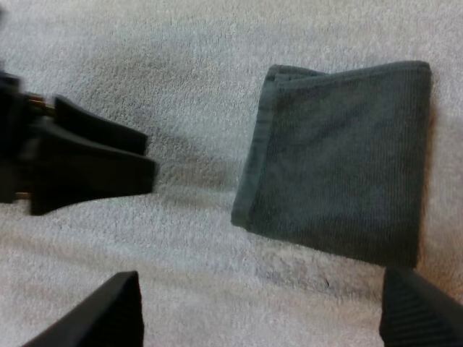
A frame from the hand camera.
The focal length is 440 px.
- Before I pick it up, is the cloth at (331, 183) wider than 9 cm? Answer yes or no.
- Yes
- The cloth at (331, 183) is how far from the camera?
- About 33.8 cm
